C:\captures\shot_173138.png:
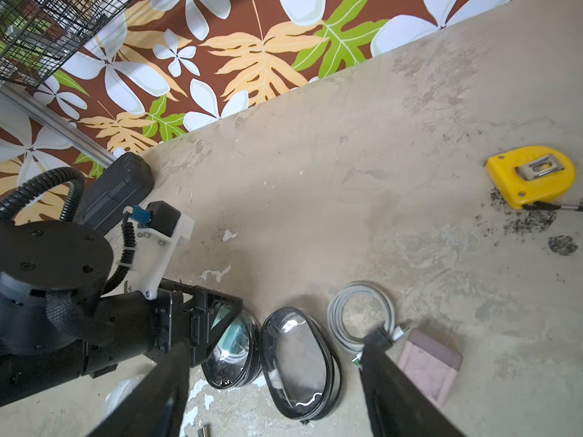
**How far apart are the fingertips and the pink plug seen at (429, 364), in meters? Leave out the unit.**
0.191

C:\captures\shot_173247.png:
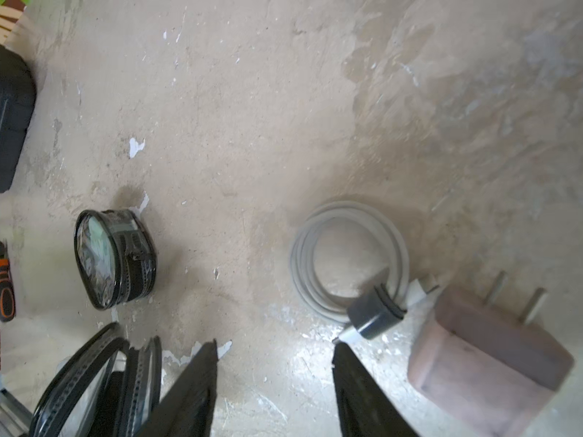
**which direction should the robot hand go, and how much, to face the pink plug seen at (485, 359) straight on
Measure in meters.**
0.086 right / 0.005 down

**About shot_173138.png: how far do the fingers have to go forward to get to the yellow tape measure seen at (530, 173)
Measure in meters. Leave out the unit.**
0.174

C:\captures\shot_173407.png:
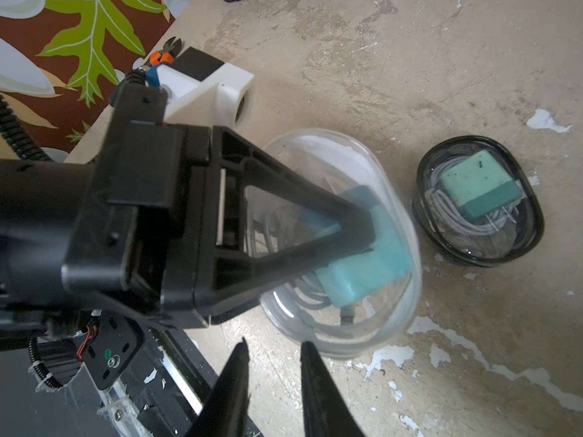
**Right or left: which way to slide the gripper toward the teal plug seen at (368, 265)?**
right

